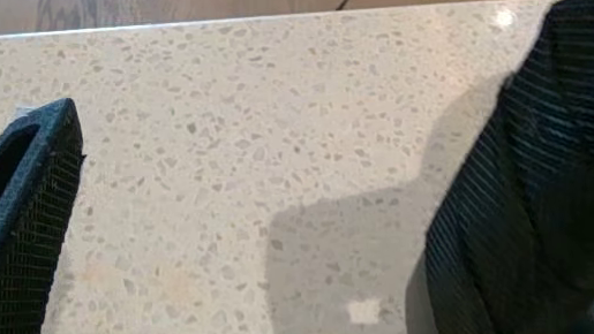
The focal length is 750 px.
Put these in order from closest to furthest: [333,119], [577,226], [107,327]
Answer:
[577,226], [107,327], [333,119]

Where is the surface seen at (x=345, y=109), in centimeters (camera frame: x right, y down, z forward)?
(1.8, -2.1, 27.4)

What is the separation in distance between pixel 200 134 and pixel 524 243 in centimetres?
17.6

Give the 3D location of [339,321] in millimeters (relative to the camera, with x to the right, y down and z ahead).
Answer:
(13, 46, 222)

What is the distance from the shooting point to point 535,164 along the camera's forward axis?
96 mm

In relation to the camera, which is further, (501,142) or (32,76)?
(32,76)

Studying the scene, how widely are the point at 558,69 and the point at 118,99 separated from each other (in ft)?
0.670

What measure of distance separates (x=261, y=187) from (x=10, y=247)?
16.0 centimetres

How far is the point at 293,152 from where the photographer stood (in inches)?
10.23

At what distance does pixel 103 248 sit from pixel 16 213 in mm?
142

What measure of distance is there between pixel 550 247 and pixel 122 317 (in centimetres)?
15.3

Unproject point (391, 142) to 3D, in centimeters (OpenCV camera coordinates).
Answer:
(3.4, -0.9, 26.5)

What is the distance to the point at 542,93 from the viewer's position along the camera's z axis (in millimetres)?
94

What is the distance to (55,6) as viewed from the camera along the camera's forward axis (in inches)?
59.41

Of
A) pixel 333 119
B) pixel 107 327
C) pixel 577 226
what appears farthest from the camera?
pixel 333 119

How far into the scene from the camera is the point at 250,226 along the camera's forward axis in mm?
241

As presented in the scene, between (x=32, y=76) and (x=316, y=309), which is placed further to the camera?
(x=32, y=76)

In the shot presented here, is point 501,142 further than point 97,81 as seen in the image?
No

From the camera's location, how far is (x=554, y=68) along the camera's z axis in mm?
92

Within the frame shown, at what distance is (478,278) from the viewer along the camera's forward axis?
11.2 centimetres

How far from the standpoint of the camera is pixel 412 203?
9.80 inches

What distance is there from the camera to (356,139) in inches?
10.43

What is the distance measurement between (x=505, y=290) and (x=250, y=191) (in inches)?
5.91
